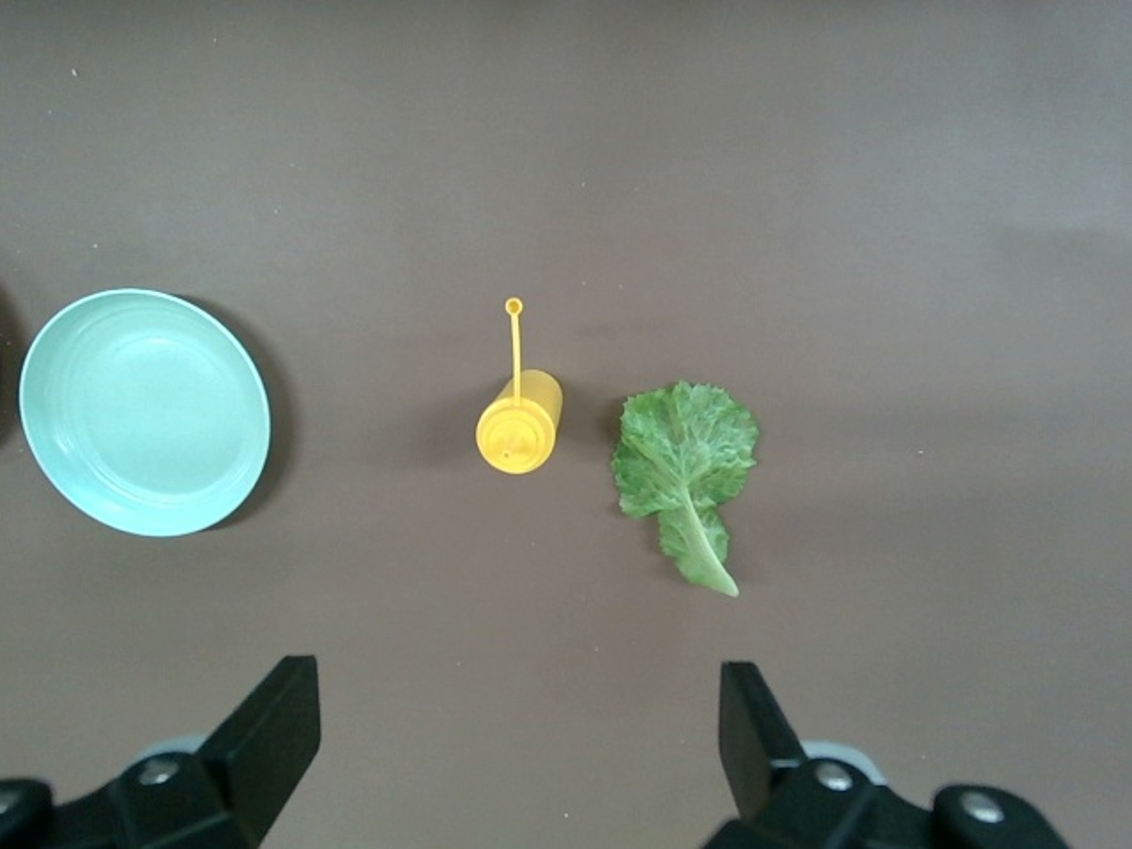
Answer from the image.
I need the width of the mint-green plate at (144, 398). Measure in meters. Tell me briefly.
Roughly 0.196 metres.
How far is the leaf at (685, 450) from where the picture was taken, in meters? Tell me briefly.
Roughly 0.537 metres.
Now find how far the leaf at (685, 450) is from the mint-green plate at (144, 398). Measure in meters. Tell me briefly.
About 0.439 metres, straight-line.
